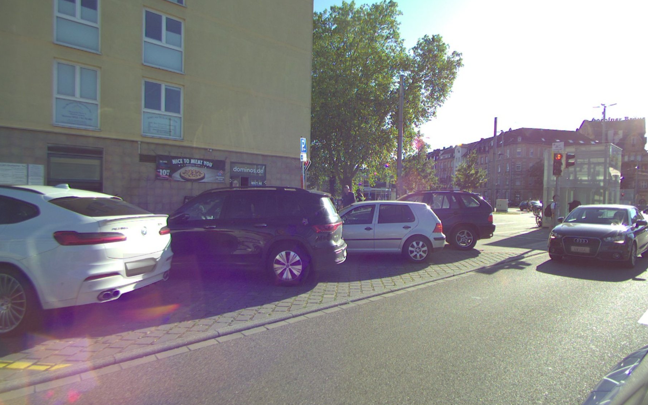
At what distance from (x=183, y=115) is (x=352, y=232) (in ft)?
33.9

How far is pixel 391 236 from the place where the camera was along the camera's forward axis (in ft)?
27.5

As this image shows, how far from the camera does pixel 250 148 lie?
17175mm

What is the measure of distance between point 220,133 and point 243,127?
3.92 feet

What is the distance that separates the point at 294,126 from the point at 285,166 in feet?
6.87

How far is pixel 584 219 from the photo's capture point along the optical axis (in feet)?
29.7

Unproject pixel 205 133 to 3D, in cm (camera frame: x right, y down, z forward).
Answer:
(-523, -293, 1574)

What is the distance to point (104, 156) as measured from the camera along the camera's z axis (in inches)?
528

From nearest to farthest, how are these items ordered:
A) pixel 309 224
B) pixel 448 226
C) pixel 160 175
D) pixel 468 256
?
pixel 309 224
pixel 468 256
pixel 448 226
pixel 160 175

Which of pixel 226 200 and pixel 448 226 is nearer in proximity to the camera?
pixel 226 200

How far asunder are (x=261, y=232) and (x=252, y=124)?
12070 mm

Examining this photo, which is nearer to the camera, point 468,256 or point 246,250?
point 246,250

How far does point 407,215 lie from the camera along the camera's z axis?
8658 millimetres

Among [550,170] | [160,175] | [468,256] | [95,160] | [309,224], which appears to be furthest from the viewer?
[550,170]

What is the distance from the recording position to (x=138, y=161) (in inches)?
558

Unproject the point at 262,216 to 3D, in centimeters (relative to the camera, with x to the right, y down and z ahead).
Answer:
(-108, 23, 627)

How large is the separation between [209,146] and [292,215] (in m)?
11.0

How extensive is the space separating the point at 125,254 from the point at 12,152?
11.0 m

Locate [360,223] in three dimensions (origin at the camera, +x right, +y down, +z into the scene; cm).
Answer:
(88, 47, 851)

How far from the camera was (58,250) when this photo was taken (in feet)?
12.5

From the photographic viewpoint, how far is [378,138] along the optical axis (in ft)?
97.3

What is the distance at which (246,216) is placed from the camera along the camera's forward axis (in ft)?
20.5

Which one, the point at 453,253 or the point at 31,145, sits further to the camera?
the point at 31,145
